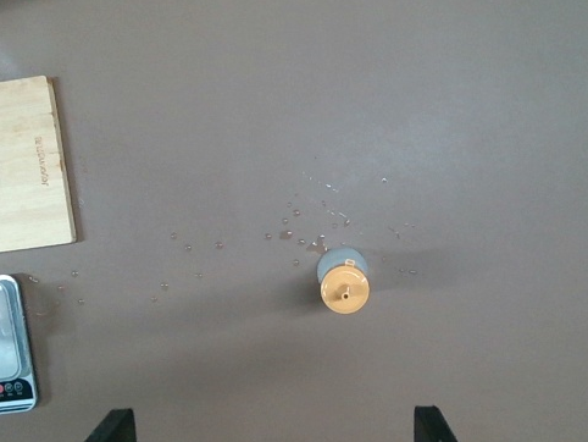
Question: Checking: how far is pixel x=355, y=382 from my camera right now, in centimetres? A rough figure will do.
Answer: 67 cm

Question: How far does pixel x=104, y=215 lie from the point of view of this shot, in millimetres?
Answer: 698 mm

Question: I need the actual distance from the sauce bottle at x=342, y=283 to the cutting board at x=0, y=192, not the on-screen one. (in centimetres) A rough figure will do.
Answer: 52 cm

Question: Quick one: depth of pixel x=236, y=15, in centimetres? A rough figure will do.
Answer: 68 cm

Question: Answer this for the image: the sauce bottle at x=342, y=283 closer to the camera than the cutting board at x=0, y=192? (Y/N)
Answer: Y

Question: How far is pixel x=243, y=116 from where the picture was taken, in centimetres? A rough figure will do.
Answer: 68 cm

